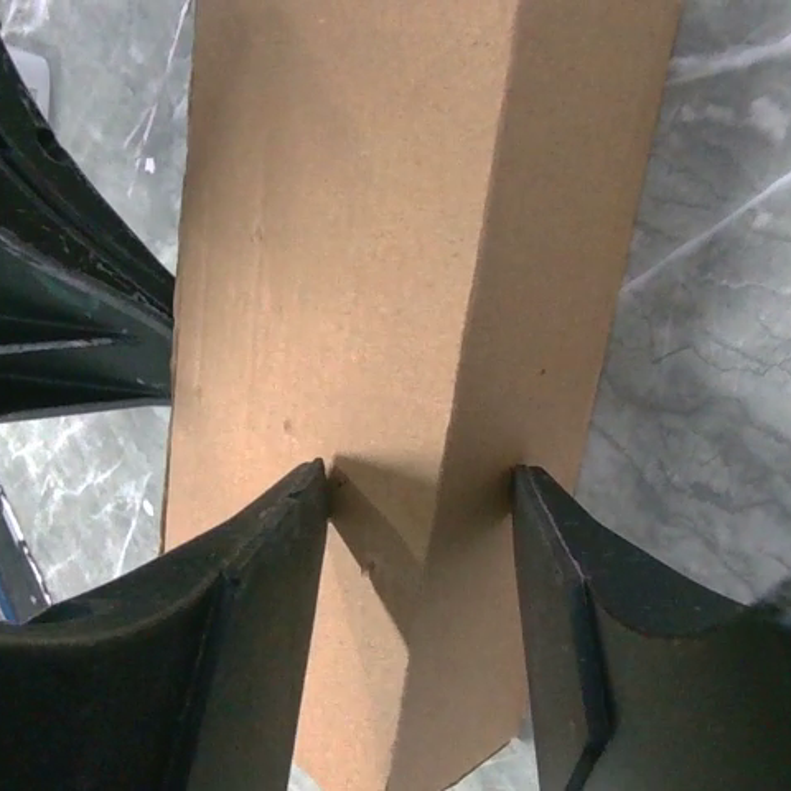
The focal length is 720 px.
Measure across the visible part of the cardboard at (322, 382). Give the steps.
True size ≈ 10.3 cm
Edges: (175, 372), (591, 402)
Size in pixels = √((591 - 175)² + (402 - 372)²) = 417 px
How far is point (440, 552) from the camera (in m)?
0.13
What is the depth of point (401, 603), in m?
0.14
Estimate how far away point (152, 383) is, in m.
0.20
